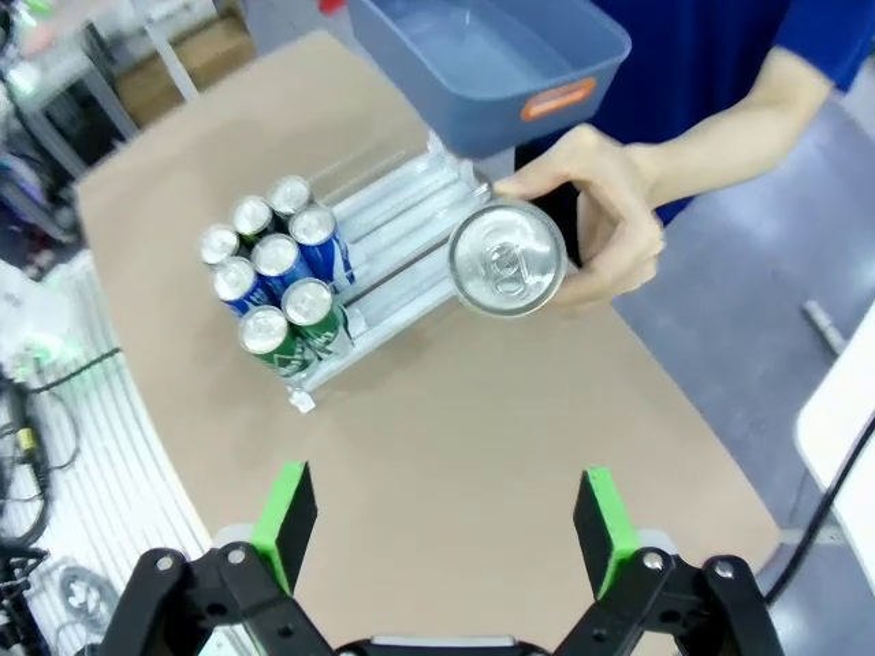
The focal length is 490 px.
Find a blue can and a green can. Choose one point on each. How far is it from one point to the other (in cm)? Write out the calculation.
Blue can: at (238, 287), depth ≈ 49.2 cm
Green can: at (311, 308), depth ≈ 48.3 cm
Gap in the image plane ≈ 8.7 cm
Depth gap = 49.2 - 48.3 = 0.9 cm
Total distance = √(gap in the image plane² + depth gap²) = √(8.7² + 0.9²) = 8.7 cm
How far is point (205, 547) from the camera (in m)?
0.654
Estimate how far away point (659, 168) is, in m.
0.320
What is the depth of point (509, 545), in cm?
52.7
